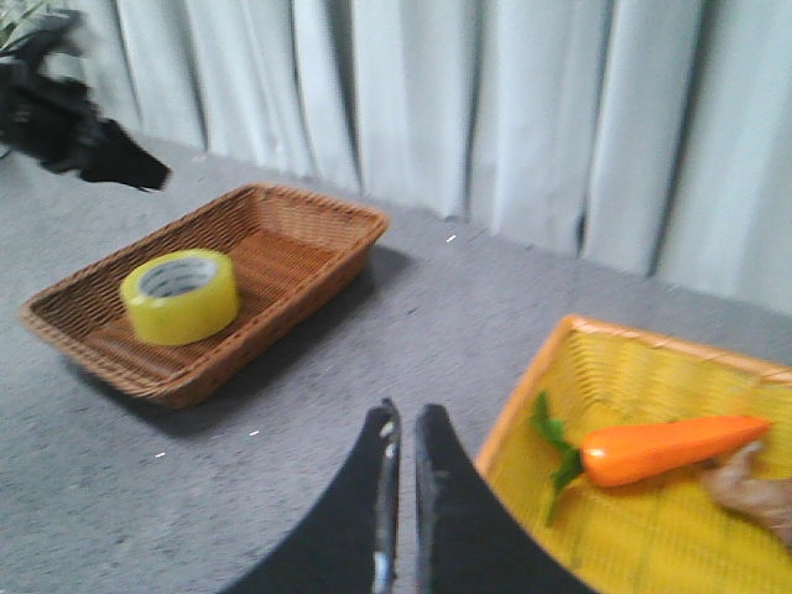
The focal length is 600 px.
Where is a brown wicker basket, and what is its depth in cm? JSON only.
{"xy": [298, 248], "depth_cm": 75.5}
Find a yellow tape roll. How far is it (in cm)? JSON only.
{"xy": [180, 298], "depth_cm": 59.4}
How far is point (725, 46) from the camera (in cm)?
54.5
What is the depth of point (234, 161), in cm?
101.9
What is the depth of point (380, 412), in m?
0.110
